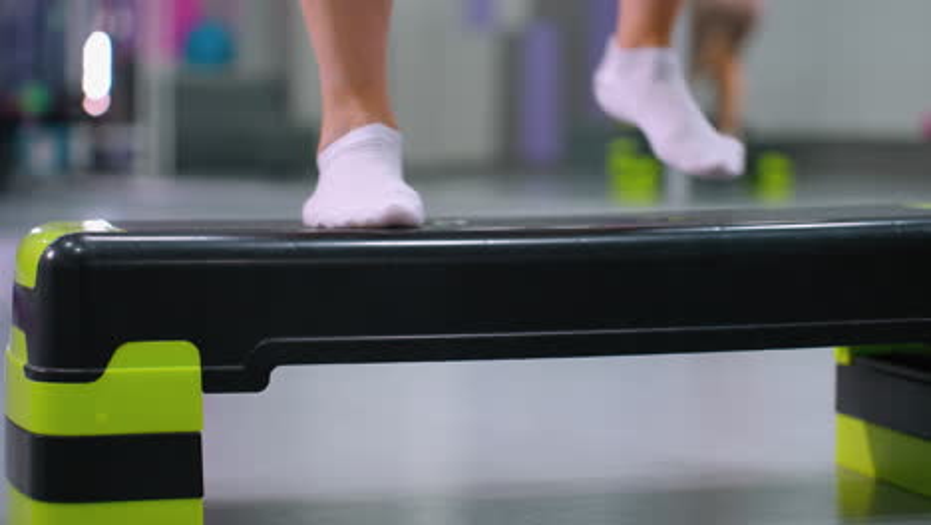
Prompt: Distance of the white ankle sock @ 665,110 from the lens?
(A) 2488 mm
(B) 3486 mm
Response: (A) 2488 mm

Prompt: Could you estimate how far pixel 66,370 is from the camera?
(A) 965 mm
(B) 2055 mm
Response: (B) 2055 mm

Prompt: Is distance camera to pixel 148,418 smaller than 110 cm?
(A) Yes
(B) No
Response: (B) No

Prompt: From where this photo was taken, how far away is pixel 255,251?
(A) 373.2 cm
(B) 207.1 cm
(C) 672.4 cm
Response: (B) 207.1 cm

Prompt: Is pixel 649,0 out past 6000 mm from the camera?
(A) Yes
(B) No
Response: (B) No

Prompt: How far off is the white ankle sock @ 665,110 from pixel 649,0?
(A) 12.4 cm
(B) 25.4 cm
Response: (A) 12.4 cm

